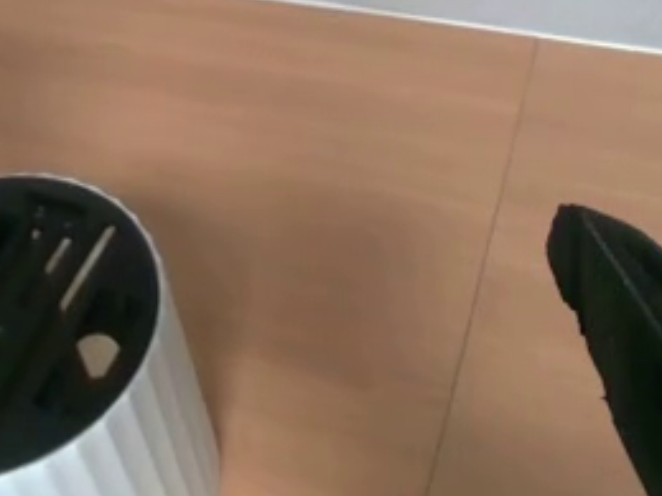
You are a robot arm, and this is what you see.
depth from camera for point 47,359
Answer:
Close to 29.3 cm.
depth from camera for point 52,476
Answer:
Close to 28.3 cm.
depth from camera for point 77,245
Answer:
Close to 31.3 cm.
